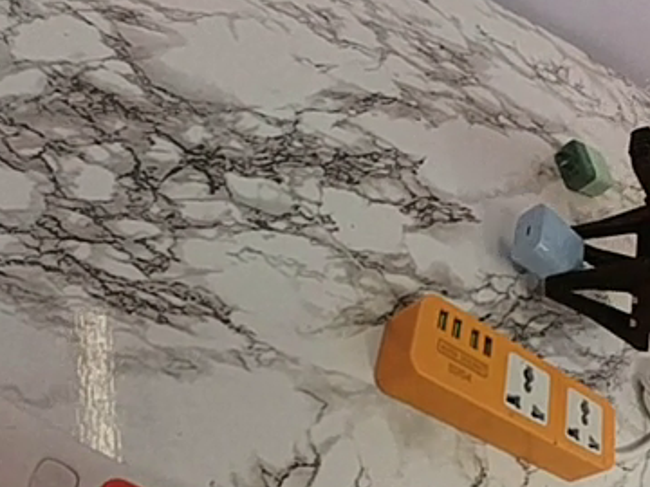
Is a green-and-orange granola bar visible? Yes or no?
No.
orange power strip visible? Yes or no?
Yes.
